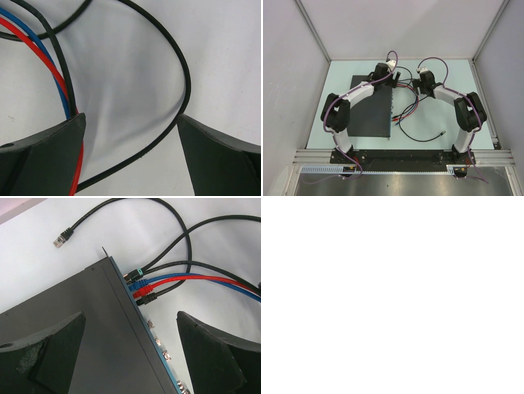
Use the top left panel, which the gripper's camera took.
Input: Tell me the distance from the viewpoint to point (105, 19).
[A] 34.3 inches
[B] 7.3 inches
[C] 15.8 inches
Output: [B] 7.3 inches
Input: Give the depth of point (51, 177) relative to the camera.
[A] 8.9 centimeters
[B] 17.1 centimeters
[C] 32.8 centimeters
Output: [A] 8.9 centimeters
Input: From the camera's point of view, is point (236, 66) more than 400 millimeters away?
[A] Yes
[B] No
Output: [B] No
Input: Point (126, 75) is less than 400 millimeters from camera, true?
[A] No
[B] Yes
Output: [B] Yes
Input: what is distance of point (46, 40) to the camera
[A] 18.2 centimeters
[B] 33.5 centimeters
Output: [A] 18.2 centimeters
